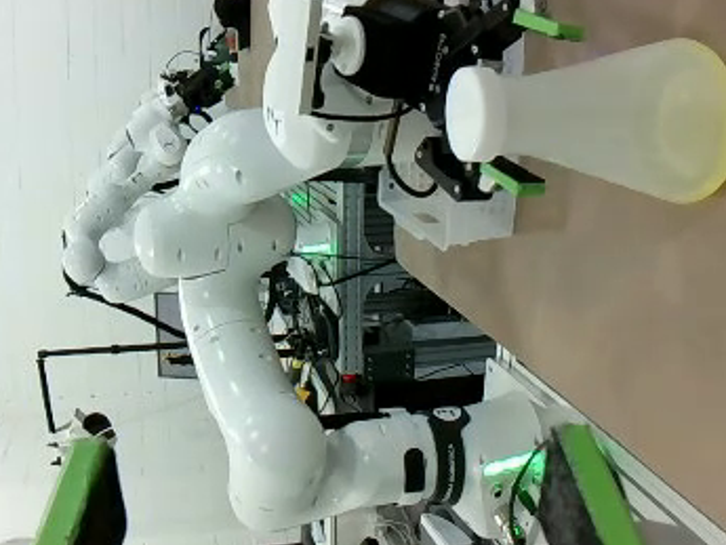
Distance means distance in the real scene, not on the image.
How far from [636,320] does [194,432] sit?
479.4 cm

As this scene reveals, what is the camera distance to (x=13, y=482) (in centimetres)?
422.5

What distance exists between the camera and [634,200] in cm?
53.8

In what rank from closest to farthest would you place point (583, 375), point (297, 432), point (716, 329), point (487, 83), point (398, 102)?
1. point (487, 83)
2. point (716, 329)
3. point (398, 102)
4. point (583, 375)
5. point (297, 432)

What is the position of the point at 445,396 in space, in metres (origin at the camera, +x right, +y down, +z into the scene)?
(0.268, 0.401, 2.448)

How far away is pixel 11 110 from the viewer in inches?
177.11

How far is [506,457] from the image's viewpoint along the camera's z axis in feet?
3.013

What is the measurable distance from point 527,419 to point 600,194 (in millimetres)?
442

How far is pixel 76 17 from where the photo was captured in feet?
14.680

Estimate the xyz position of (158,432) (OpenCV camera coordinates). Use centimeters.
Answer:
(-137.7, 109.8, 500.2)

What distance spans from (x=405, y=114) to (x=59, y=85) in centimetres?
459.1

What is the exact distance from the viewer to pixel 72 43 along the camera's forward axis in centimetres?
450.7

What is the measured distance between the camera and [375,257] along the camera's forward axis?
2.055 m

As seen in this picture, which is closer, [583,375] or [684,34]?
[684,34]

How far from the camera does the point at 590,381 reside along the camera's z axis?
0.610 m

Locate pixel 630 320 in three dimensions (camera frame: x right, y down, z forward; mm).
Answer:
(202, 37, 553)

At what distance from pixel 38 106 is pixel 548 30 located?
477.2 centimetres

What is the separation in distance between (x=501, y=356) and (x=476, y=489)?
0.699 feet

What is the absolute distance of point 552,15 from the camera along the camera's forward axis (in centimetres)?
62.1

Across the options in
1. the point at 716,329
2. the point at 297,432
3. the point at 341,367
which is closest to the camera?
the point at 716,329

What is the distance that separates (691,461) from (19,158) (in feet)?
15.979

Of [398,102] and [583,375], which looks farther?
[583,375]

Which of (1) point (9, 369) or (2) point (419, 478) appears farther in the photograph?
(1) point (9, 369)
